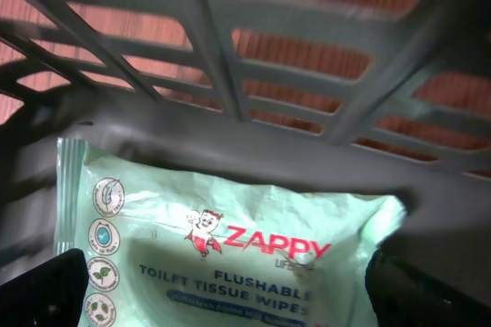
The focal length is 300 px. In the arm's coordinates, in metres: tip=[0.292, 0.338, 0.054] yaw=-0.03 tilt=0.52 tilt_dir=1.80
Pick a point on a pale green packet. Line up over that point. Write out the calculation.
Pale green packet: pixel (216, 252)
Going straight down, the gripper lands at: (221, 266)
Error right in the picture ≈ -0.002 m
Error up in the picture ≈ 0.005 m
Picture right, in the arm's axes = (cos(yaw), sin(yaw)) = (cos(-0.03), sin(-0.03)) = (1.000, -0.030)
Picture up, in the arm's axes = (-sin(yaw), cos(yaw)) = (0.030, 1.000)
Move = error right × picture right + error up × picture up = -0.002 × (1.000, -0.030) + 0.005 × (0.030, 1.000) = (-0.002, 0.005) m
Target = tip + move = (0.292, 0.338) + (-0.002, 0.005) = (0.290, 0.343) m
Distance to move = √((-0.002)² + 0.005²) = 0.005 m
Already lined up (within 0.02 m)? 0.005 < 0.02, so yes
